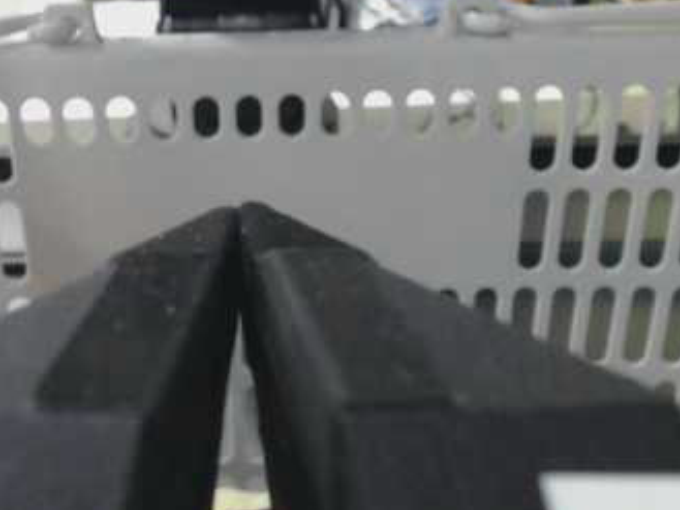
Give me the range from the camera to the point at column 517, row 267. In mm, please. 446 mm
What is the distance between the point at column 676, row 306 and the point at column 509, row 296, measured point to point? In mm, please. 52 mm
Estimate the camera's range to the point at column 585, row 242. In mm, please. 443 mm
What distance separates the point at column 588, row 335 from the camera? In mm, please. 452 mm
